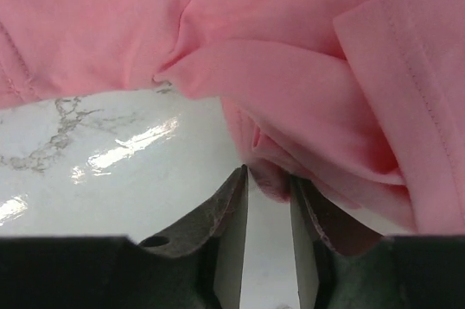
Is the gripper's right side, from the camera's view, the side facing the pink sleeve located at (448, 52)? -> yes
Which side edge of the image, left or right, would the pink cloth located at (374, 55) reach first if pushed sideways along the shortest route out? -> right
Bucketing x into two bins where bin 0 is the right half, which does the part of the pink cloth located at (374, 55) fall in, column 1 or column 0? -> column 0
